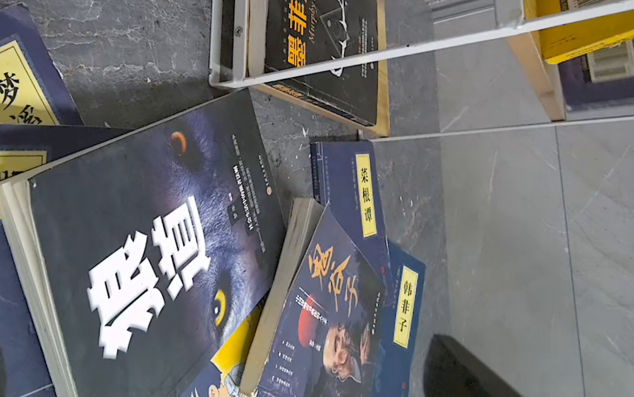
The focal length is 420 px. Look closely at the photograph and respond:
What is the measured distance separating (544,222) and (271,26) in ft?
2.407

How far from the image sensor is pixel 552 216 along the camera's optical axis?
0.884 metres

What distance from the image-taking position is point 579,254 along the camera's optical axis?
0.865m

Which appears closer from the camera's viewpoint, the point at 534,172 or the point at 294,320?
the point at 294,320

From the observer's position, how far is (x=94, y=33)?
9.00 inches

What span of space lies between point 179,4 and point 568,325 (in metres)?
0.834

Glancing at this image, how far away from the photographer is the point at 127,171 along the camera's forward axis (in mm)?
211

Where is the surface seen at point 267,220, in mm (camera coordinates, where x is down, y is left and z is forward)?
(15, 43, 353)

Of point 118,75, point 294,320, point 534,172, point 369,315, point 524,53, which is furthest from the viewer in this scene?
point 534,172

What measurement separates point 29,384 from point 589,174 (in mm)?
897

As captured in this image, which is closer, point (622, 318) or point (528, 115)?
point (622, 318)

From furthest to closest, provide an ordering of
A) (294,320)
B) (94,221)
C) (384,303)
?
(384,303) > (294,320) > (94,221)

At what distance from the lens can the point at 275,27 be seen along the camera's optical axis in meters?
0.314

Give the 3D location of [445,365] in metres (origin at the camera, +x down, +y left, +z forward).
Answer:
(0.031, -0.025, 0.104)

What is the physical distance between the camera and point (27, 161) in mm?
178

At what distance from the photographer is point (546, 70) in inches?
11.99

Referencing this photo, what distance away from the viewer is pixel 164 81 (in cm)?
28.0

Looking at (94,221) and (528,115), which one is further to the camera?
(528,115)

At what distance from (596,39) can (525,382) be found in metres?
0.760

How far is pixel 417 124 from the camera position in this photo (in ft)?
2.608

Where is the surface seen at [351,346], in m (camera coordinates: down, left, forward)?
(0.133, -0.027, 0.471)

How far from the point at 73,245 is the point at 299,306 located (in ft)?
0.721

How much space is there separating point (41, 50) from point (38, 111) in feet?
0.100
